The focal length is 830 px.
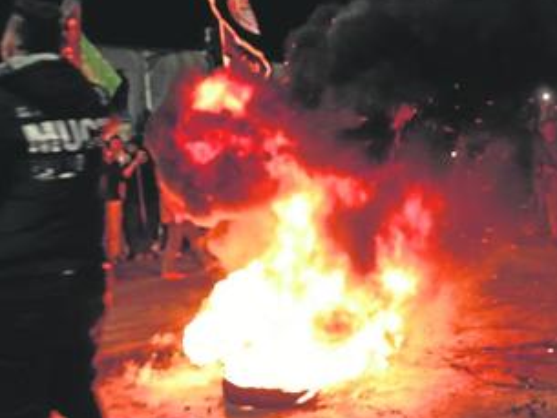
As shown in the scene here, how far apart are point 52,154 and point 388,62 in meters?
9.54

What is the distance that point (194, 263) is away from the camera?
13.5 meters

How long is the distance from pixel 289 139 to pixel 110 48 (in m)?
14.4

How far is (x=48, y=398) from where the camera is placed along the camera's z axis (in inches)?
130

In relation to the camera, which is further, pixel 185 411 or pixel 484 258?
pixel 484 258

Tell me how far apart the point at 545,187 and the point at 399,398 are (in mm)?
9047

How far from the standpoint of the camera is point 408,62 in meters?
12.4

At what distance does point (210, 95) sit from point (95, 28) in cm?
1795

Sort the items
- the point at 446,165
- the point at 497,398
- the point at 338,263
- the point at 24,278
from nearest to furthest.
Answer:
the point at 24,278 < the point at 497,398 < the point at 338,263 < the point at 446,165

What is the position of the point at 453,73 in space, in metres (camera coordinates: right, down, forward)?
(2.71, -2.10, 12.60)

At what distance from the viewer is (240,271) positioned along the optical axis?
7784mm

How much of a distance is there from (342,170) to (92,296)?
5378 mm

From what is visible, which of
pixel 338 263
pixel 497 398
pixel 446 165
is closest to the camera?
pixel 497 398

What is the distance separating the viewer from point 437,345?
7634 mm

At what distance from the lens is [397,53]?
12300mm

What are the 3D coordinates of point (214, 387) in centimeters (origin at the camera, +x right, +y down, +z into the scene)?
(-52, 148, 690)

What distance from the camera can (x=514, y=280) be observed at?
10.6 m

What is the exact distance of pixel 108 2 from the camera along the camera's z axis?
2584 centimetres

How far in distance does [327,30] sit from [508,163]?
14.2 feet

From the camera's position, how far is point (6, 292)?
3184mm

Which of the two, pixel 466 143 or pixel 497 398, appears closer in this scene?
pixel 497 398

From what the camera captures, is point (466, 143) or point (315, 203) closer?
point (315, 203)

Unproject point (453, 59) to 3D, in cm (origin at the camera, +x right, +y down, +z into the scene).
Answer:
(267, -229, 1239)
